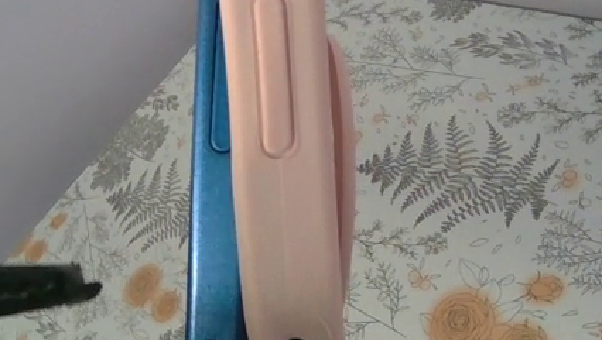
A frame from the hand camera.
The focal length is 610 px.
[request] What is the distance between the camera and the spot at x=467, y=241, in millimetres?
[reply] 413 millimetres
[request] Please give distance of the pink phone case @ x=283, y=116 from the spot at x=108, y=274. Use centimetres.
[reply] 54.6 centimetres
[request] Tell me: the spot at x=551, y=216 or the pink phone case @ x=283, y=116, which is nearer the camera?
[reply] the pink phone case @ x=283, y=116
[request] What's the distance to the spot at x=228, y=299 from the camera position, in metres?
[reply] 0.072 metres
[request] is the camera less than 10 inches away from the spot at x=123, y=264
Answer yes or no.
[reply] no
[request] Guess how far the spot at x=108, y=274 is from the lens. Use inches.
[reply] 22.5 inches
